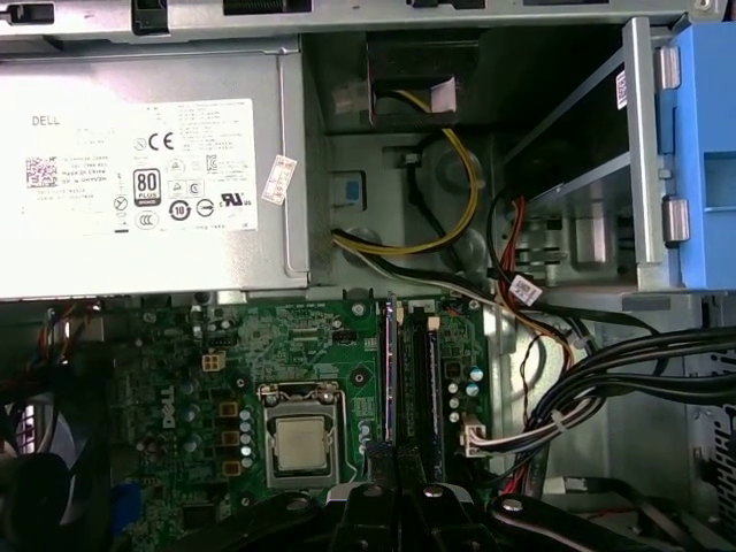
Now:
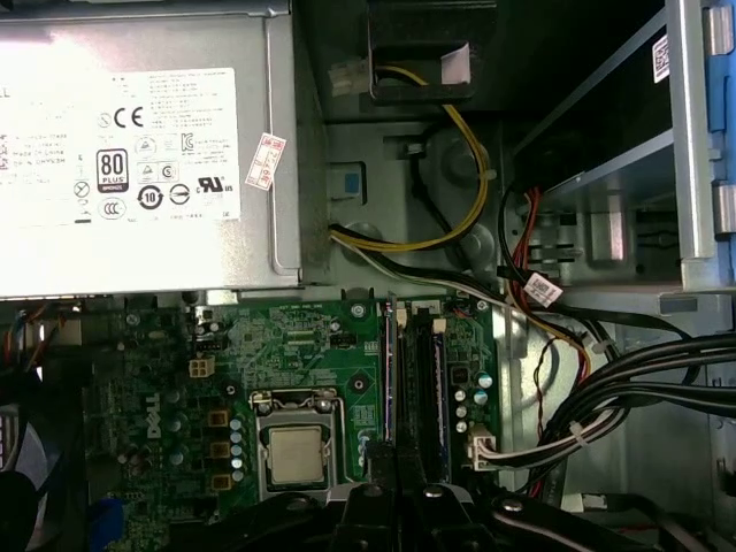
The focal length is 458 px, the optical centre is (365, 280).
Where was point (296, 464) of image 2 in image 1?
[300, 451]
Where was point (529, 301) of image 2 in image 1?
[516, 301]
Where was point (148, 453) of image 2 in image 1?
[164, 442]
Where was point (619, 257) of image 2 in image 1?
[601, 259]
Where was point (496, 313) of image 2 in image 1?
[487, 311]
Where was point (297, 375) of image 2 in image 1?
[301, 369]
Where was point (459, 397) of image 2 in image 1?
[452, 389]
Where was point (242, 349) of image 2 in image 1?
[250, 345]
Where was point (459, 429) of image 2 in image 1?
[452, 419]
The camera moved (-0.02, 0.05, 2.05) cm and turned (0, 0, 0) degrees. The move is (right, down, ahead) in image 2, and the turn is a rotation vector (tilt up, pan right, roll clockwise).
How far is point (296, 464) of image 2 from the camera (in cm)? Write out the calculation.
Same point in image 1: (300, 451)
Lens distortion: small
Without the rotation = (300, 451) rotated by (0, 0, 0) degrees = (300, 451)
Parallax in y = 451 - 464 = -13 px
Pixels from centre = 451 - 280 = 171 px
Depth = (focal length * move down - pixels from centre * move ahead) / parallax = (458 * 0.05 - 171 * 2.05) / (-13) = (22.9 - 350.55) / (-13) = -327.65 / (-13) = 25.2 cm
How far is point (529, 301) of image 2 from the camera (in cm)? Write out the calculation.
Same point in image 1: (516, 301)
Lens distortion: small
Without the rotation = (516, 301) rotated by (0, 0, 0) degrees = (516, 301)
Parallax in x = 516 - 529 = -13 px
Pixels from centre = 516 - 365 = 151 px
Depth = (focal length * move right - pixels from centre * move ahead) / parallax = (458 * (-0.02) - 151 * 2.05) / (-13) = (-9.16 - 309.55) / (-13) = -318.71 / (-13) = 24.5 cm
